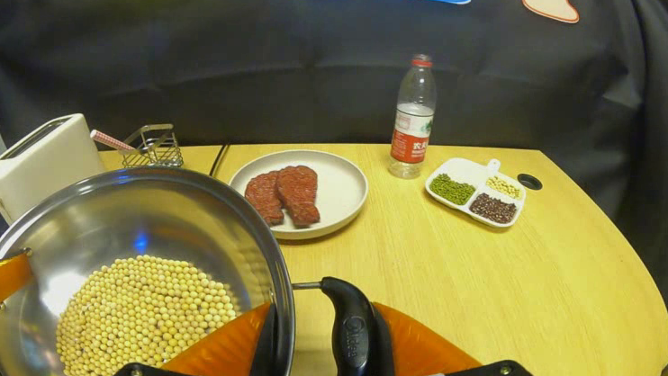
Q: Distance of the bench at (503,282) relative to point (115,209)?
(A) 64.4 cm
(B) 42.5 cm
A: B
Q: When you look at this photo, can you tell me which of the two, the bench at (503,282) or point (438,327), is positioned farther away from the camera that took it?
(A) the bench at (503,282)
(B) point (438,327)
A: A
Q: Need depth of point (194,163) from the camera.
(A) 25.3 cm
(B) 12.6 cm
(C) 51.0 cm
A: C
Q: Find the distance between point (438,327) and point (491,172).
(A) 16.0 cm
(B) 75.5 cm
(C) 34.8 cm
A: C
Q: Between point (538,317) and point (348,203), which is further from where the shot was taken?
(A) point (538,317)
(B) point (348,203)
A: B
Q: Point (115,209) or point (285,32): which one is farther away from the camera?
(A) point (115,209)
(B) point (285,32)
A: B
